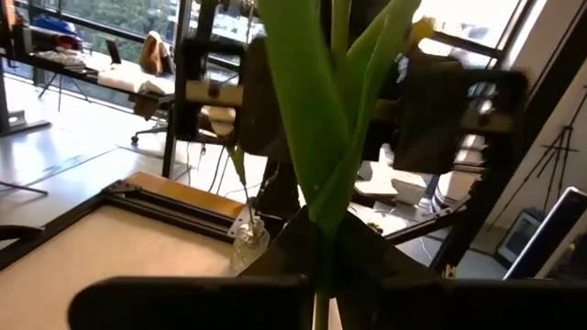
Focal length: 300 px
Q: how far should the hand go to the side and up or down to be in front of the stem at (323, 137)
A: Translate 0.2 centimetres left and 3.4 centimetres up.
